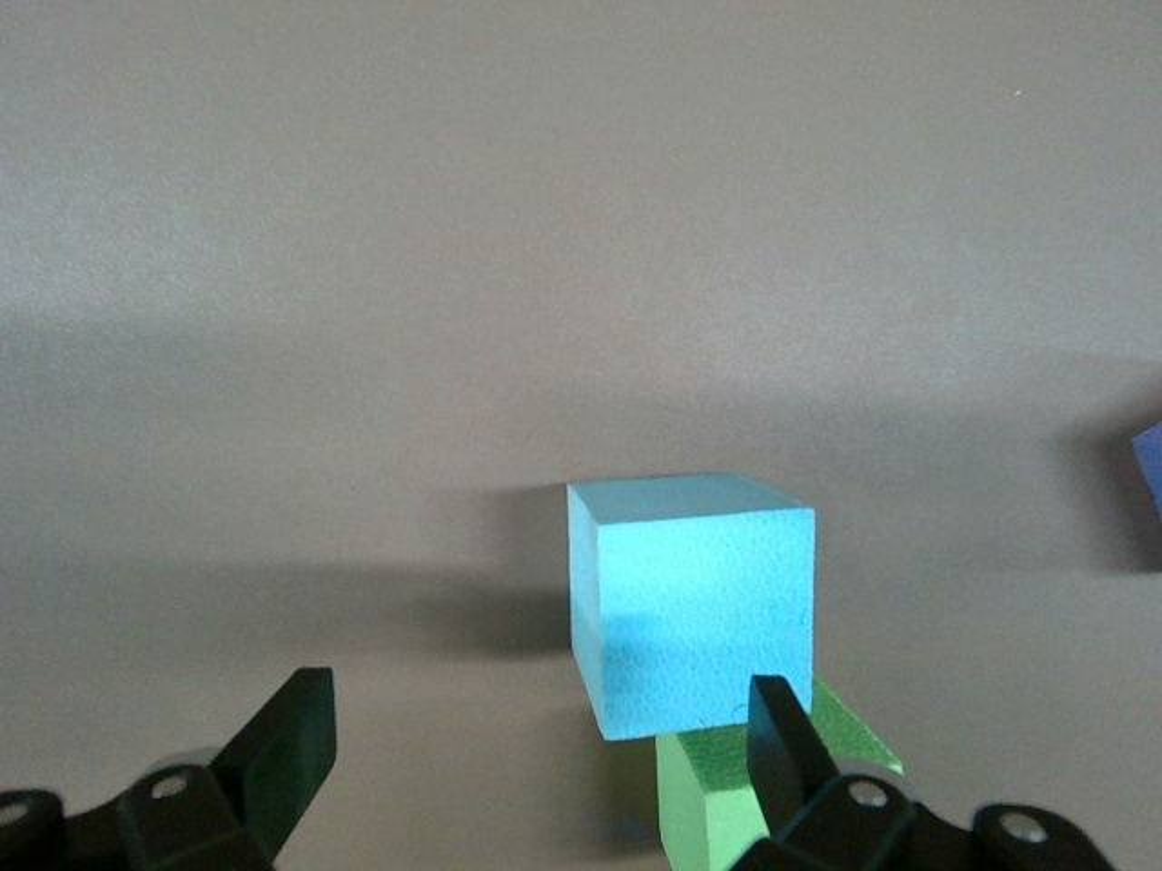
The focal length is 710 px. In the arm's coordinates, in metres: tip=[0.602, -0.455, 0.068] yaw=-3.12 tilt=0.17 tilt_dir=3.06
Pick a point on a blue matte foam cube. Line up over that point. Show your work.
Blue matte foam cube: pixel (692, 597)
Going straight down, the gripper lands at: (519, 607)
Gap right in the image ~ 0.040 m
Gap up in the image ~ 0.020 m
Image right, in the arm's axes = (cos(yaw), sin(yaw)) = (cos(-3.12), sin(-3.12)) = (-1.000, -0.022)
Image up, in the arm's axes = (-sin(yaw), cos(yaw)) = (0.022, -1.000)
Move = gap right * image right + gap up * image up = 0.040 * (-1.000, -0.022) + 0.020 * (0.022, -1.000) = (-0.040, -0.021) m
New position = tip + move = (0.602, -0.455) + (-0.040, -0.021) = (0.562, -0.476) m
Distance to move = sqrt((-0.040)**2 + (-0.021)**2) = 0.045 m
Lined up before moving (within 0.02 m)? 0.045 >= 0.02, so no
